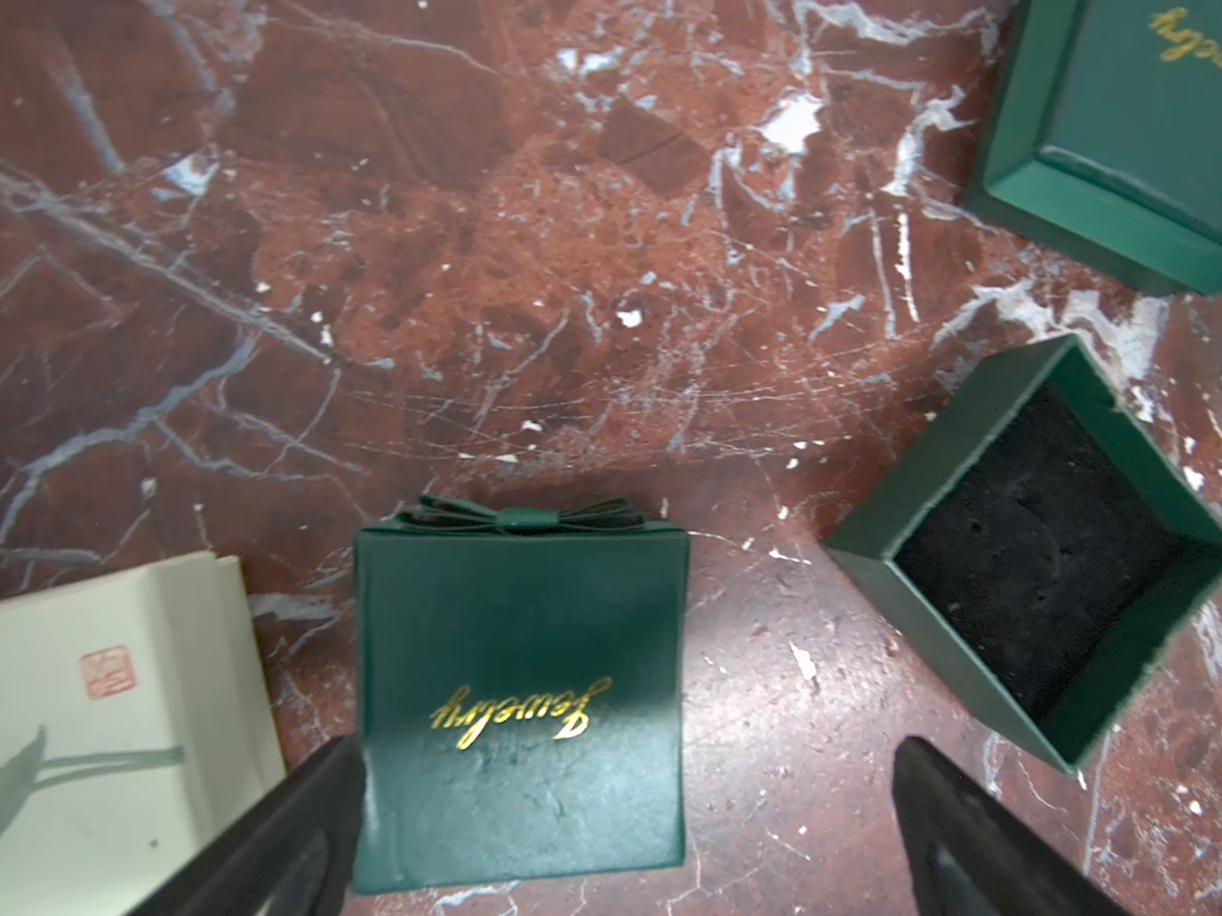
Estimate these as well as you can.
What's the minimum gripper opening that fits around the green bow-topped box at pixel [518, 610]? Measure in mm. Around 80 mm, I'd say.
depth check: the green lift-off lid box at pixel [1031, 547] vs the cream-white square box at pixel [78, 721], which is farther The green lift-off lid box is further.
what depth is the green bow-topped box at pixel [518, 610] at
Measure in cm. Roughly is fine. Somewhere near 13 cm.
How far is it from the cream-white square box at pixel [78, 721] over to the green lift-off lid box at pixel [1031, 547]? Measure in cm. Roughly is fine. Looks like 24 cm.
